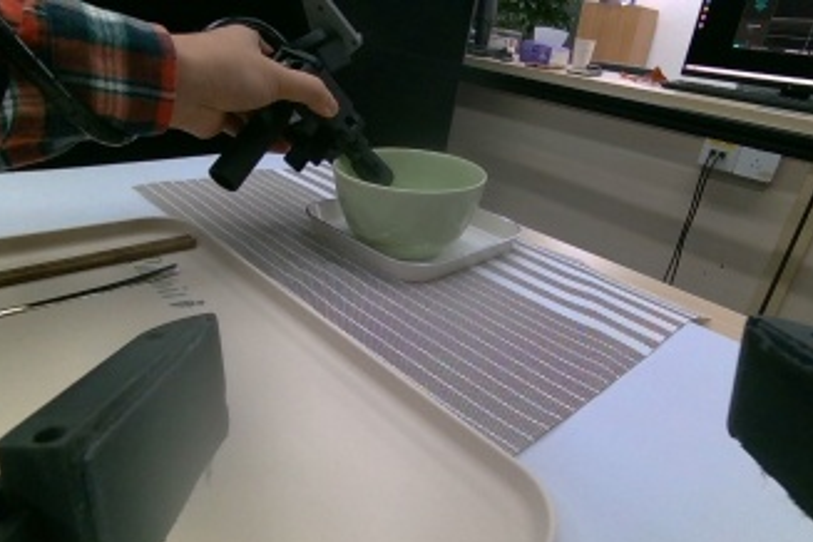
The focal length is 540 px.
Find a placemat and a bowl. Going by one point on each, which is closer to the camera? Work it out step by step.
Placemat: pixel (515, 334), depth: about 35.2 cm
Bowl: pixel (408, 217), depth: about 40.5 cm
Comparison: 35.2 < 40.5
Closer to the camera: placemat
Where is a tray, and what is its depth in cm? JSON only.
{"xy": [486, 242], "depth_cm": 48.2}
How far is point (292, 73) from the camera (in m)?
0.375
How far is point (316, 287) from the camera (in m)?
0.378
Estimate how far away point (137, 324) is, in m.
0.308
